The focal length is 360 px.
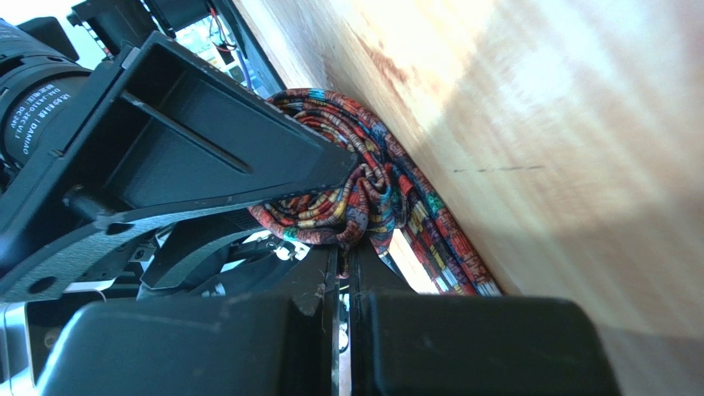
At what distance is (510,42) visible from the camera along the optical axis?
0.156 feet

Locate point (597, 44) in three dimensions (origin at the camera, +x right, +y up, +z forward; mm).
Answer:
(26, 16, 37)

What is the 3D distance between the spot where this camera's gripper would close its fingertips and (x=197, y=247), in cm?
8.1

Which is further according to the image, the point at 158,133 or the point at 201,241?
the point at 201,241

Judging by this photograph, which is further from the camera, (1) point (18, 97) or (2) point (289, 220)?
(1) point (18, 97)

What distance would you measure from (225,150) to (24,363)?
12.5 centimetres

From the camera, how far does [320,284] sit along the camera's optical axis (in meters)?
0.086

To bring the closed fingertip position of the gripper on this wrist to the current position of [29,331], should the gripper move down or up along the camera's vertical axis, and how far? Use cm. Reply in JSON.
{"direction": "down", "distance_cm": 3.9}

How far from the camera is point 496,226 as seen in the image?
81 millimetres

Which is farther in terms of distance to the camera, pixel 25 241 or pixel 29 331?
pixel 29 331

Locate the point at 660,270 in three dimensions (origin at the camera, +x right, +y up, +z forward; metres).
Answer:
(0.040, -0.009, 0.045)

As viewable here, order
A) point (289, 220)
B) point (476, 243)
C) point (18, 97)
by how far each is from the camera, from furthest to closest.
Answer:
1. point (18, 97)
2. point (289, 220)
3. point (476, 243)

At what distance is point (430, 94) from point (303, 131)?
5.1 cm

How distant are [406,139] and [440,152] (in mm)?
20

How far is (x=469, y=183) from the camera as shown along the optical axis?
8.3 cm

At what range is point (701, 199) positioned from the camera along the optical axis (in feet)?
0.117

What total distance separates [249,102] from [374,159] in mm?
46

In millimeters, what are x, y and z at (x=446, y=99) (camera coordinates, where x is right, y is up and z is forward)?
(20, 20, 71)

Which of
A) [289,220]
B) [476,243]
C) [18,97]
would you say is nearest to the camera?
[476,243]

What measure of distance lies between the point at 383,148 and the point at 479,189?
0.044 metres

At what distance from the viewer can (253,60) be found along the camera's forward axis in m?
0.412

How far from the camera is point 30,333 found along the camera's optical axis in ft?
0.486

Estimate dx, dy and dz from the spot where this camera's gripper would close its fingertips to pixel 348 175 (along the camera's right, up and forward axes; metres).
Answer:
(0.001, 0.024, -0.035)

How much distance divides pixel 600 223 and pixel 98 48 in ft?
1.587

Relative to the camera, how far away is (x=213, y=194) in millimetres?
118

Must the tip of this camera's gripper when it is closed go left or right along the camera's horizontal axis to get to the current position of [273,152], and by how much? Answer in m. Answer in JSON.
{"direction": "left", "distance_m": 0.024}

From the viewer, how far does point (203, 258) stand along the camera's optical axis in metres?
0.188
